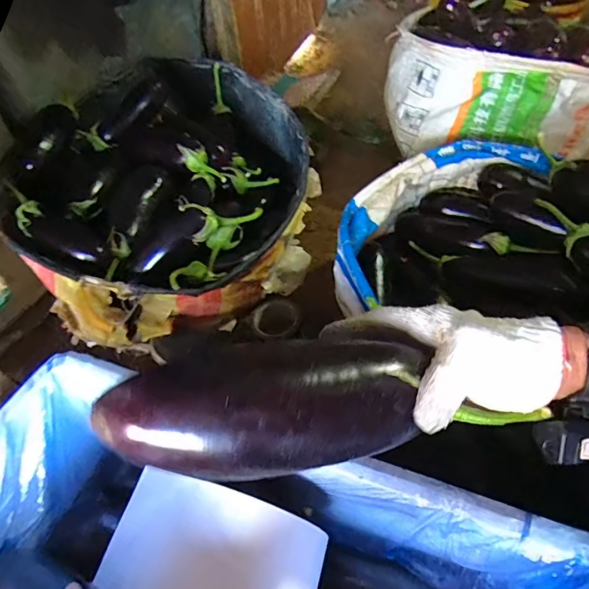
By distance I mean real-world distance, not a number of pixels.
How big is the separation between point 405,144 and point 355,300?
587mm

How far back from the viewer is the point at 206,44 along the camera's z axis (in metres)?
1.203

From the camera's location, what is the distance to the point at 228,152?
0.904m

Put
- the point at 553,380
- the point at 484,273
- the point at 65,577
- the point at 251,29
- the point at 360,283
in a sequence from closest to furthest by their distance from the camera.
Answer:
the point at 553,380 < the point at 65,577 < the point at 360,283 < the point at 484,273 < the point at 251,29

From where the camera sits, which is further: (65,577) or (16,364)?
(16,364)

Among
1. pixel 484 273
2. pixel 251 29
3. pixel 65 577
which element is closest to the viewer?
pixel 65 577

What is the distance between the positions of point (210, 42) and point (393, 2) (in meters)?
1.176

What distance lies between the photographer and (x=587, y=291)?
680 mm

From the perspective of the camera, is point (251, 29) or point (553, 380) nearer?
point (553, 380)

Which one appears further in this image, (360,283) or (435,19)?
(435,19)

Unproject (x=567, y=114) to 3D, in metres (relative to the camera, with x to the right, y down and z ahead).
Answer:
(0.569, -0.376, 0.916)

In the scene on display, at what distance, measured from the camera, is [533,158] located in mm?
801

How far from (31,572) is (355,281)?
49.2cm

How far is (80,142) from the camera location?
0.863 metres

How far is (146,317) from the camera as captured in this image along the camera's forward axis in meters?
0.729

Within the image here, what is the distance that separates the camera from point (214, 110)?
40.95 inches

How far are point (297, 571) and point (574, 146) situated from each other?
3.515ft

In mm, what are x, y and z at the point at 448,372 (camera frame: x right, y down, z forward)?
(96, 49, 271)

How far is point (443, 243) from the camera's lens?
0.820 meters

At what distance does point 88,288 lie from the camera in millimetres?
691

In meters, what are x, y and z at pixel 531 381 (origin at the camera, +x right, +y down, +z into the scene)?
(0.162, 0.060, 0.295)

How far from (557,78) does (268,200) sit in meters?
0.616

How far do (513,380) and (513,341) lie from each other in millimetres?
36
